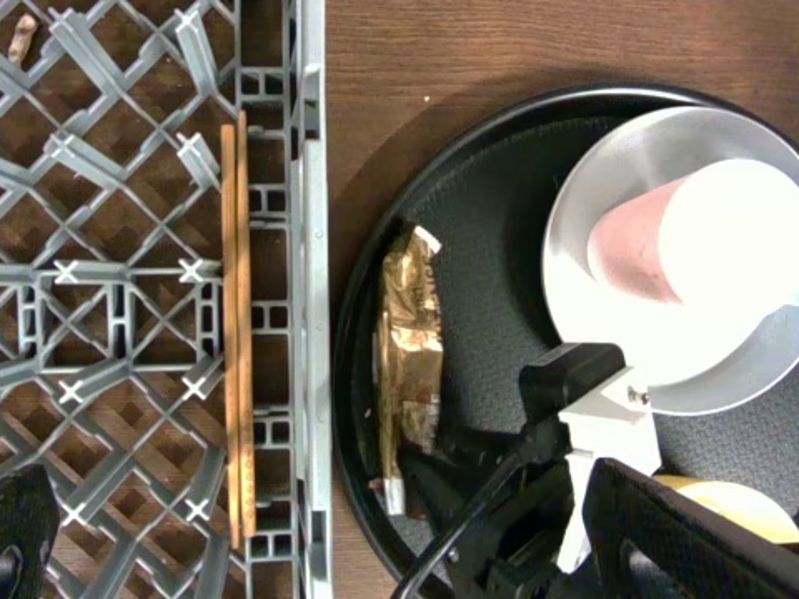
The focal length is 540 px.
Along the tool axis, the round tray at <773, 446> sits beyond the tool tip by 206 mm.
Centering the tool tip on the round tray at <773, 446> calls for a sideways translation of 299 mm to the right.
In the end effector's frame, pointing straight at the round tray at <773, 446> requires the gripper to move down.
